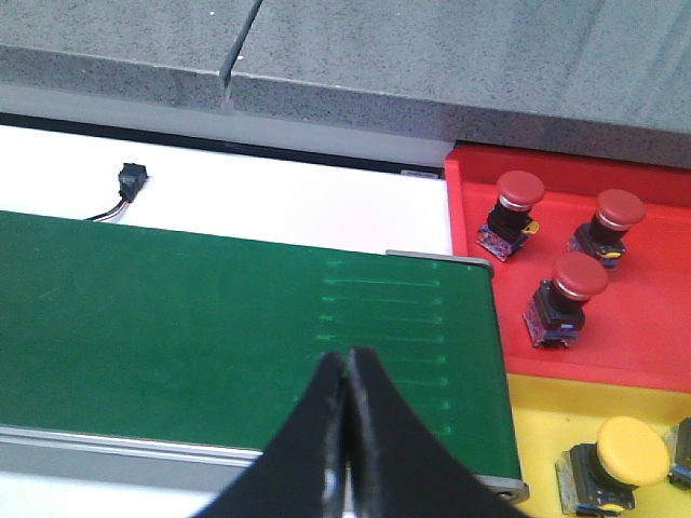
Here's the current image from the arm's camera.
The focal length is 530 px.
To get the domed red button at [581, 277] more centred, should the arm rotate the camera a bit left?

no

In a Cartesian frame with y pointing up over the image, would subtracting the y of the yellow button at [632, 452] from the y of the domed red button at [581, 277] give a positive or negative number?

positive

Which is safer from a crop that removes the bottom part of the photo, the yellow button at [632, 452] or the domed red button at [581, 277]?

the domed red button

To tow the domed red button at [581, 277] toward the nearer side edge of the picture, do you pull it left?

no

